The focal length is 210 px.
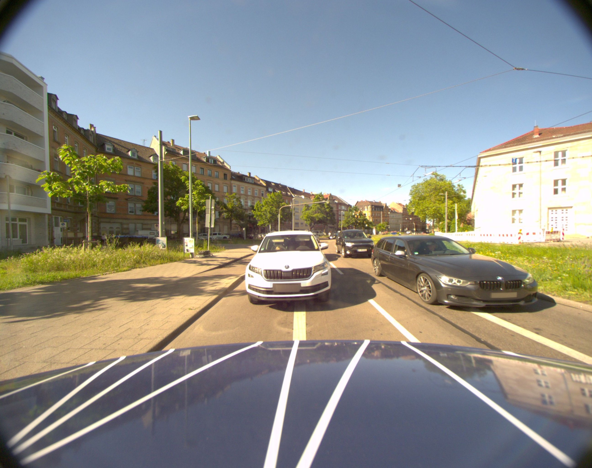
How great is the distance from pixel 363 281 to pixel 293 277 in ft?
12.8

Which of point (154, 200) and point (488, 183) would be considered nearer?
point (154, 200)

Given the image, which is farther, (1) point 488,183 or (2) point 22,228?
(1) point 488,183

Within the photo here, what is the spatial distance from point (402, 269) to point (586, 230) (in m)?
37.5

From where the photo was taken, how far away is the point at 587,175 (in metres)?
24.7

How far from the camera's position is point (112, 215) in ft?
121

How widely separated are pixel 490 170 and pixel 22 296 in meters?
44.1

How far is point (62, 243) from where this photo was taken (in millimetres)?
26231

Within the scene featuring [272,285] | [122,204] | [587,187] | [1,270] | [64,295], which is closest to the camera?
[272,285]

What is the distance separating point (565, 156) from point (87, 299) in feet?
148

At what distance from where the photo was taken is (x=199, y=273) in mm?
8753

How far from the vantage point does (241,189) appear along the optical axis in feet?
194

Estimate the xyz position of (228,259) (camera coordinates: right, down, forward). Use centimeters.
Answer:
(-444, 146, 1333)

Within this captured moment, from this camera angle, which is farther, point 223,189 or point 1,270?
point 223,189

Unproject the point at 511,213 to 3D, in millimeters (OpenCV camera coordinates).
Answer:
(29627, -3173, 28752)

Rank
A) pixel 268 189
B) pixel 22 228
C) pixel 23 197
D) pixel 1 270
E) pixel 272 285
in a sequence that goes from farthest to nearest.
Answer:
pixel 268 189, pixel 22 228, pixel 23 197, pixel 1 270, pixel 272 285

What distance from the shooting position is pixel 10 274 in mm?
7803

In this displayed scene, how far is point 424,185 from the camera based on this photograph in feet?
187

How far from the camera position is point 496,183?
29638mm

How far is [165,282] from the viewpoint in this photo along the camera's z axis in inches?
278

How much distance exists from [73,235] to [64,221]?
2.40 m

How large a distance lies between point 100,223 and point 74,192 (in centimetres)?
3533

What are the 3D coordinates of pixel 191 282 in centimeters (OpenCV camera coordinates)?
(-362, 160, 714)
